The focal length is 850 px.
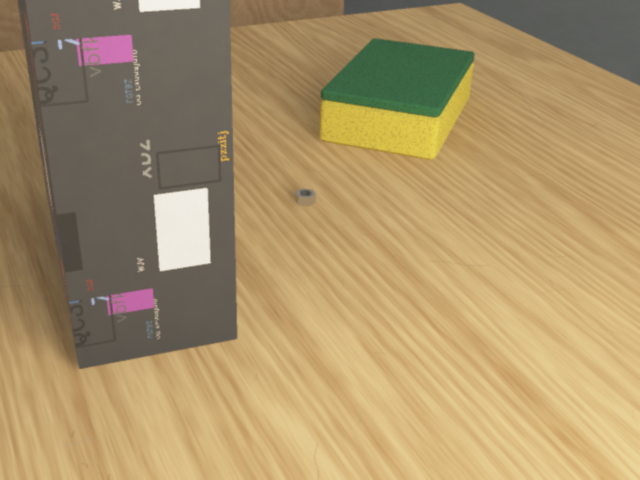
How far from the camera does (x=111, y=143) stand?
279mm

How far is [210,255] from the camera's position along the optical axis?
31.4 centimetres

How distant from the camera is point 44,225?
0.411 meters

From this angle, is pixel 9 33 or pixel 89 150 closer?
pixel 89 150

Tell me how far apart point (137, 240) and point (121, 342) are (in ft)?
0.144

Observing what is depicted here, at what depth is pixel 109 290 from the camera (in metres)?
0.306

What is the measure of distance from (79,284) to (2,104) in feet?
0.931

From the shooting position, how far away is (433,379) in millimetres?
321

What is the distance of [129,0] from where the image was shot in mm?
258

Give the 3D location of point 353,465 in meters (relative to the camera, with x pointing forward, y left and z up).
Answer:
(0.282, -0.011, -0.075)

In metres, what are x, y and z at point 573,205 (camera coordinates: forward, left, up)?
(0.445, -0.133, 0.018)

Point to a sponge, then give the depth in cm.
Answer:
(397,98), 48.0 cm

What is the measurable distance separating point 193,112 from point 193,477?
120mm

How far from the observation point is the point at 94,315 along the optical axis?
0.309 metres

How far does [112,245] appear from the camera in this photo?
298 millimetres

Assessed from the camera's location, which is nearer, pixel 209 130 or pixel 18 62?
pixel 209 130

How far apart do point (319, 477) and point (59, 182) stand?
5.07 inches
